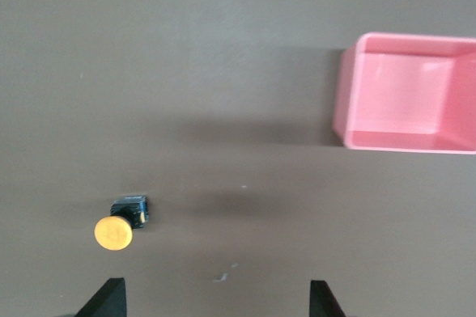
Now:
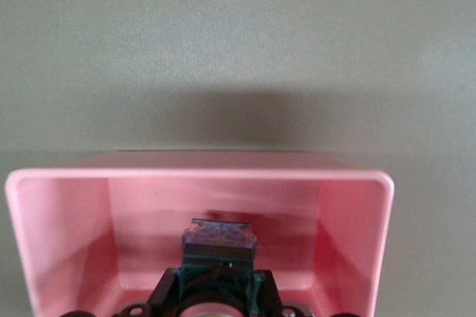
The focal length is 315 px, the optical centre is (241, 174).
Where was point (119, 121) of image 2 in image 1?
[349, 31]
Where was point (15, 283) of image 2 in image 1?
[274, 123]
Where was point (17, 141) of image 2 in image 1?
[295, 39]
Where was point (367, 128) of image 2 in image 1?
hidden
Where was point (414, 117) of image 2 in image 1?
out of view
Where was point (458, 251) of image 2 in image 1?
out of view
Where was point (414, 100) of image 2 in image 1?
out of view
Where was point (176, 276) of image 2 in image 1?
on the gripper
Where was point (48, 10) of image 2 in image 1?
out of view
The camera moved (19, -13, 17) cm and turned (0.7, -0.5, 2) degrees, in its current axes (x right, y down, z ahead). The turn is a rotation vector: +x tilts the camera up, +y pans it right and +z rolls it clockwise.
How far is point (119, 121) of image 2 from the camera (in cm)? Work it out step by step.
In image 1: (349, 31)
Lens distortion: small
Corrected for the turn = (349, 31) rotated by (-0.7, 0.5, -2) degrees = (346, 31)
Parallax in x = 346 - 119 = 227 px
Pixels from centre = 346 - 241 = 105 px
Depth = (focal length · move right - pixels from centre · move ahead) / parallax = (315 · 19 - 105 · 17) / 227 = (5985 - 1785) / 227 = 4200 / 227 = 18.5 cm
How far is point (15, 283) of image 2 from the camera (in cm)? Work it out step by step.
In image 1: (274, 123)
Lens distortion: small
Corrected for the turn = (274, 123) rotated by (-0.7, 0.5, -2) degrees = (275, 126)
Parallax in x = 275 - 15 = 260 px
Pixels from centre = 275 - 241 = 34 px
Depth = (focal length · move right - pixels from centre · move ahead) / parallax = (315 · 19 - 34 · 17) / 260 = (5985 - 578) / 260 = 5407 / 260 = 20.8 cm
